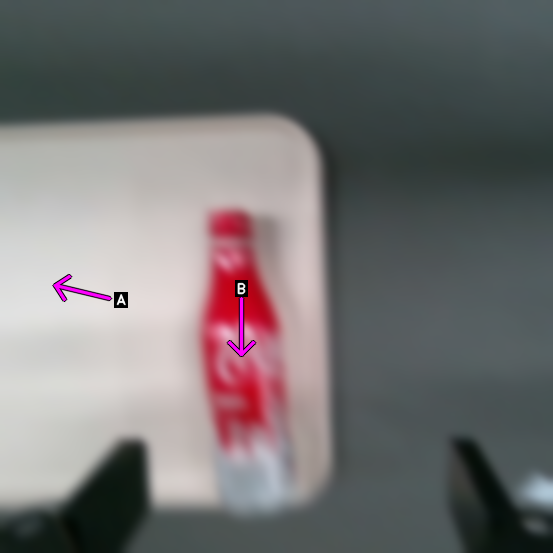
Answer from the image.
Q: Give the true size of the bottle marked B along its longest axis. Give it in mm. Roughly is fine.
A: 199 millimetres
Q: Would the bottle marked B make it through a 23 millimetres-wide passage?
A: No
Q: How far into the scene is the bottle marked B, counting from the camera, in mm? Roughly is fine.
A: 324 millimetres
